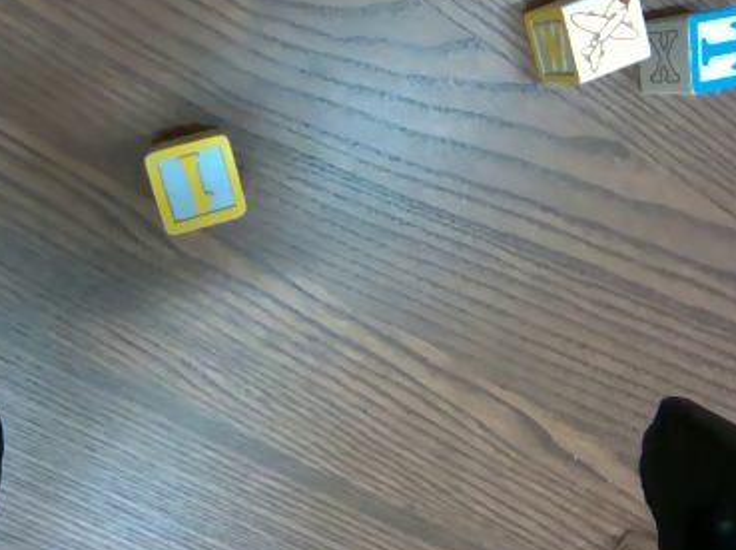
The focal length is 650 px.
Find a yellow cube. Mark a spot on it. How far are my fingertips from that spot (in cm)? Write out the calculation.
Where the fingertips would meet: pixel (292, 434), depth ≈ 9.5 cm
Yellow cube: pixel (196, 186), depth ≈ 22.5 cm
Ahead = object depth − fingertip depth = 22.5 − 9.5 = 13.0 cm
Right of the fingertips ≈ -3.5 cm
Down from the fingertips ≈ -4.0 cm
Distance = √(ahead² + right² + down²) = √(13.0² + (-3.5)² + (-4.0)²) = 14.0 cm
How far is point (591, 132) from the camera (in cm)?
27.7
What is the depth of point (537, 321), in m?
0.29
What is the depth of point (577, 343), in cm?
29.6
